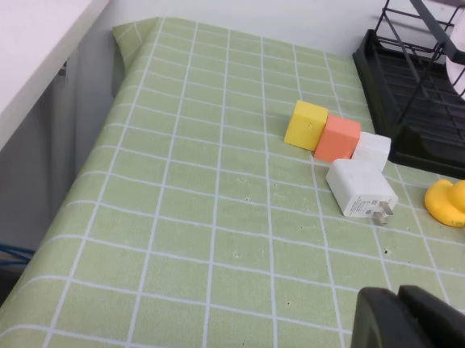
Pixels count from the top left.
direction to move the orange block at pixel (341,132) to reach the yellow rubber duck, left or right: right
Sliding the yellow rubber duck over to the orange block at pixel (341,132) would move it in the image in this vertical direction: up.
